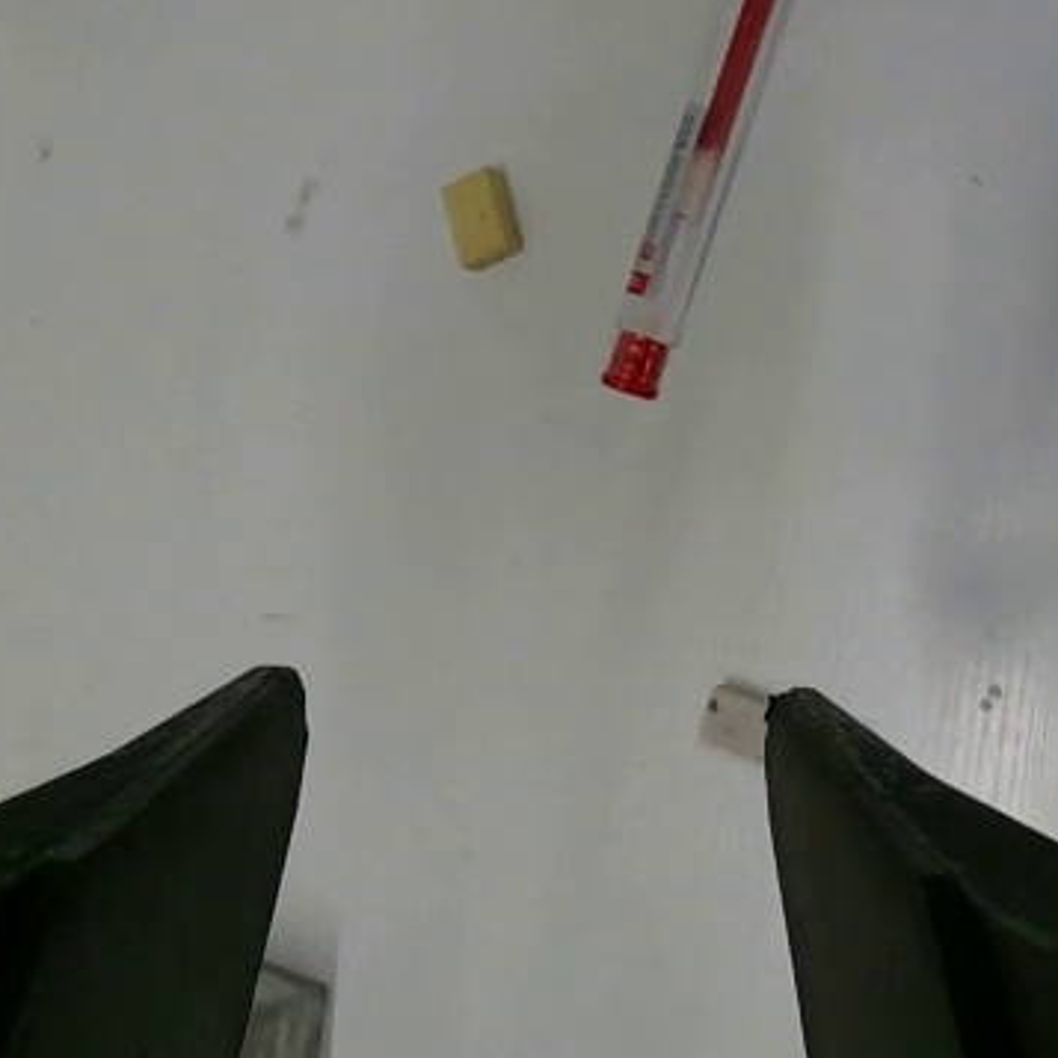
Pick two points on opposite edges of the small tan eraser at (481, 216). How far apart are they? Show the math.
Actual span ≈ 3.6 cm
Opposite edges: (470, 172), (494, 264)
Apparent span = √((494 - 470)² + (264 - 172)²) = 95 px
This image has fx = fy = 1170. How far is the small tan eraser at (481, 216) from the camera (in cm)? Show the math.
Distance = focal length · actual span / apparent span = 1170 · 3.6 / 95 = 44.3 cm
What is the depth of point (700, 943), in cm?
42.1
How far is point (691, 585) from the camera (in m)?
0.417
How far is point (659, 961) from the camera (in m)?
0.428
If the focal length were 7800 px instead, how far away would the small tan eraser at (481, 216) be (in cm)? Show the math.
Distance = focal length · actual span / apparent span = 7800 · 3.6 / 95 = 295.6 cm
